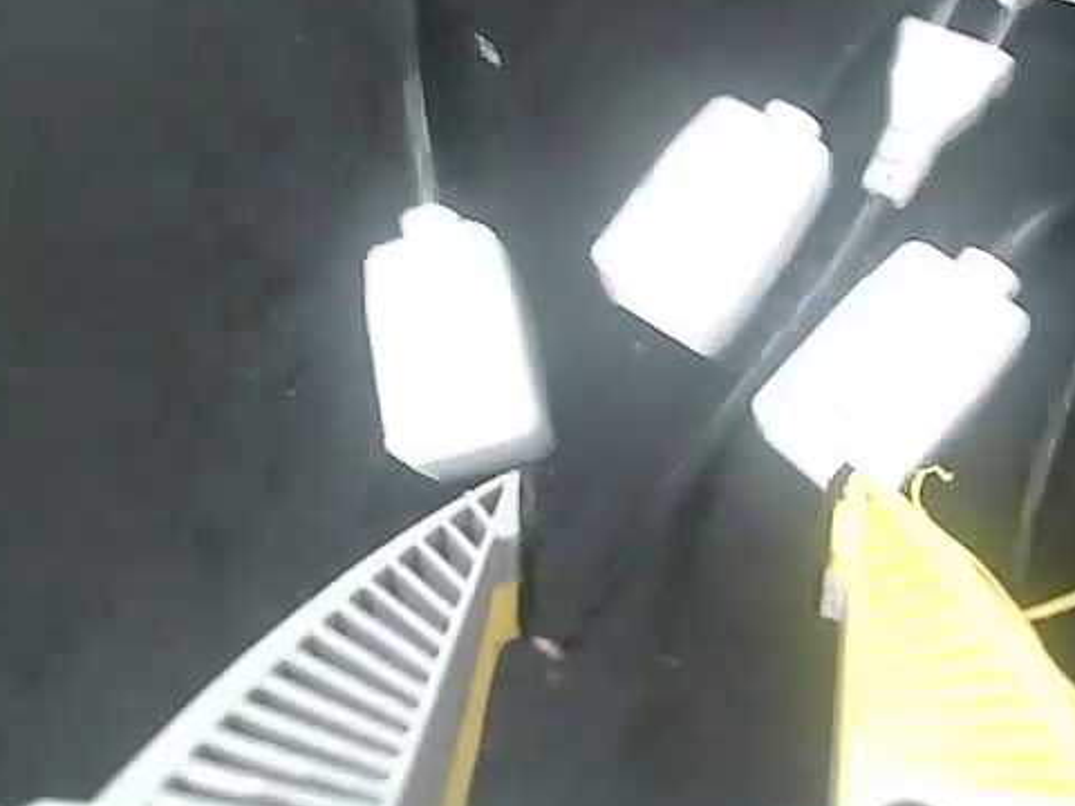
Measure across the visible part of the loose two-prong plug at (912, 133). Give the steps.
Actual size ≈ 3.7 cm
Edge pixels: (882, 193), (964, 36)
Size in the image = √((964 − 882)² + (193 − 36)²) = 177 px
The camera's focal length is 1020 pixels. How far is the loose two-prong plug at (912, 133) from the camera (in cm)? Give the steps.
Distance from the camera = focal length × actual size ÷ size in the image = 1020 × 3.7 ÷ 177 = 21.3 cm
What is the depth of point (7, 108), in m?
0.289
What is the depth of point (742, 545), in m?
0.202
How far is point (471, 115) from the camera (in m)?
0.248
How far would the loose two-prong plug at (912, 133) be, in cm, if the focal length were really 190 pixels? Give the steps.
Distance from the camera = focal length × actual size ÷ size in the image = 190 × 3.7 ÷ 177 = 4.0 cm
